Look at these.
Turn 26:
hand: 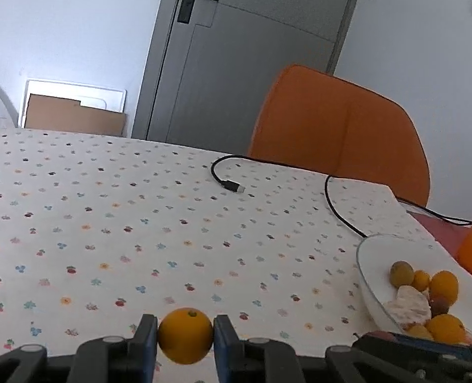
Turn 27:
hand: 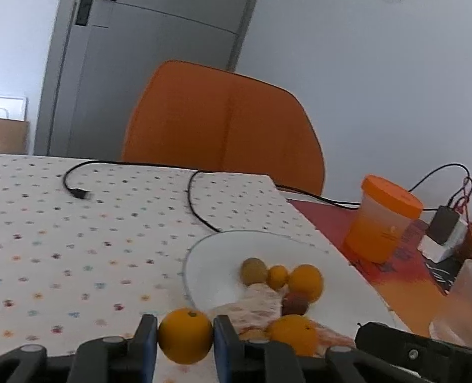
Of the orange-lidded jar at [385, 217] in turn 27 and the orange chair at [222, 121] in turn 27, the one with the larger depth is the orange chair.
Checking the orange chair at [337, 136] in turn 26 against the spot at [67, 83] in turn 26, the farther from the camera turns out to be the spot at [67, 83] in turn 26.
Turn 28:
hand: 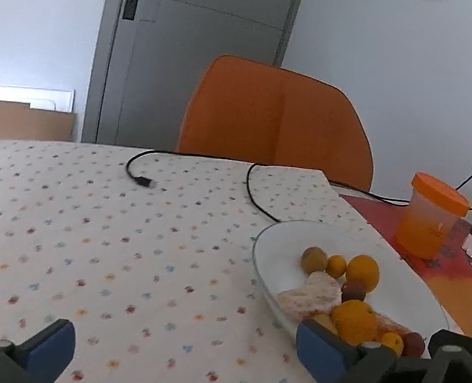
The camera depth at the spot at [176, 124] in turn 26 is 5.6 ft.
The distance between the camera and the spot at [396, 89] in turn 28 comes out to 3.8 ft.
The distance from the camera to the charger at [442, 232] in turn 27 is 2.1 ft.
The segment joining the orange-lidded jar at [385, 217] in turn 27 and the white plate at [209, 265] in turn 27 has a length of 1.0 ft.
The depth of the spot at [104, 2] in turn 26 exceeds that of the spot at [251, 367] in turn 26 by 4.2 ft.
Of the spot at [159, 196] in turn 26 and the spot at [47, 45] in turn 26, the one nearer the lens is the spot at [159, 196] in turn 26.
